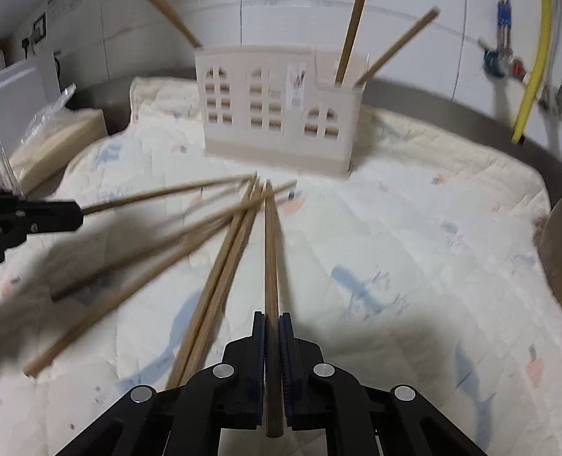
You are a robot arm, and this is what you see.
Query: what is distance of the point at (467, 349) to the camera
In cm, please. Round it.
Result: 13 centimetres, roughly.
Query: From the camera's point of view, is the point at (340, 78) more than 50 centimetres away? Yes or no?
Result: no
Query: How far is the point at (78, 115) from the point at (340, 78), in cm? Round it.
Result: Best guess: 51 centimetres.
Query: How far off is the point at (312, 136) from whoever took this picture, in cm? Round it.
Result: Roughly 27 centimetres from the viewpoint.
